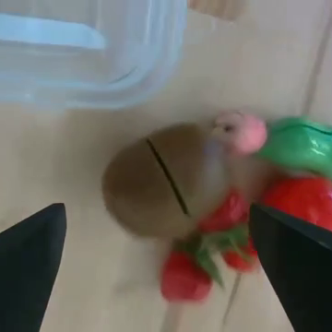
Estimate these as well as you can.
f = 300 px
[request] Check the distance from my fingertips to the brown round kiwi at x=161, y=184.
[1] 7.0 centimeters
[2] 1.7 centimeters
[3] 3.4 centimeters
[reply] 3
